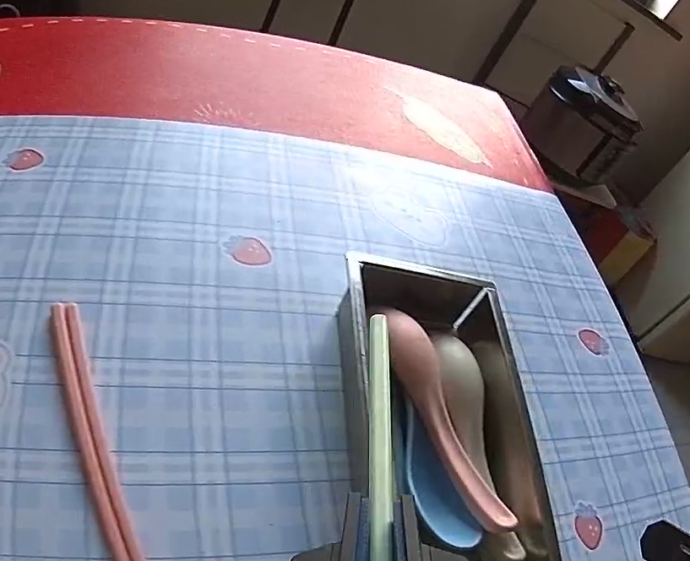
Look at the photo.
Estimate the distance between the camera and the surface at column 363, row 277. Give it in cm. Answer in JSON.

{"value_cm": 29}

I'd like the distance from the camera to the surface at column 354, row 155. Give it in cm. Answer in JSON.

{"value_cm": 43}

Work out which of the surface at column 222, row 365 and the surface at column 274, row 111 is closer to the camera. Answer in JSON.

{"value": "surface at column 222, row 365"}

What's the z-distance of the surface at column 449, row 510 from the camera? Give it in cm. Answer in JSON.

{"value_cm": 23}

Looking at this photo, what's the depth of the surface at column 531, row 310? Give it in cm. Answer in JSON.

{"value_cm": 38}

